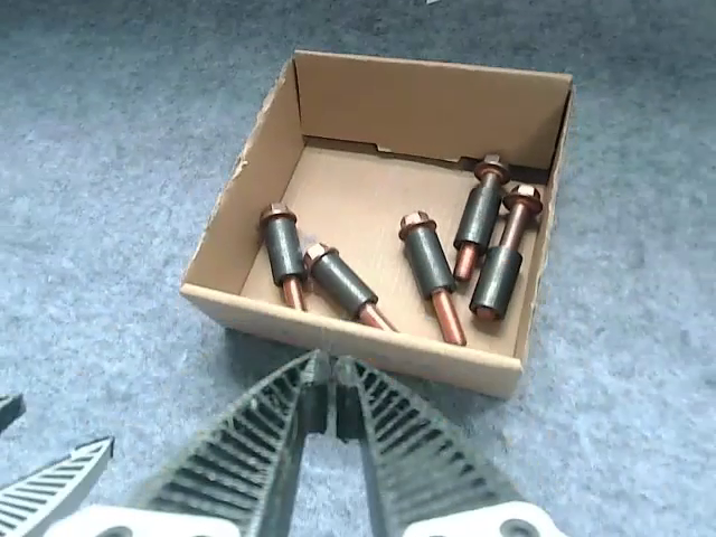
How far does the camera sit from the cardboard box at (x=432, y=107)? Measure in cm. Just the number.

27.0

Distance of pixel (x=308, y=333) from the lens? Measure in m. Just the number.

0.225

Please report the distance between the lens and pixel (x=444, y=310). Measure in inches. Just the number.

9.6

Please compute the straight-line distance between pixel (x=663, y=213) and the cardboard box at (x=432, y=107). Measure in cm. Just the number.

13.2

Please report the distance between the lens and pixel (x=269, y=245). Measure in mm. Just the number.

271

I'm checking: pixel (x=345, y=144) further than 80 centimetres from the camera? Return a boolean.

False

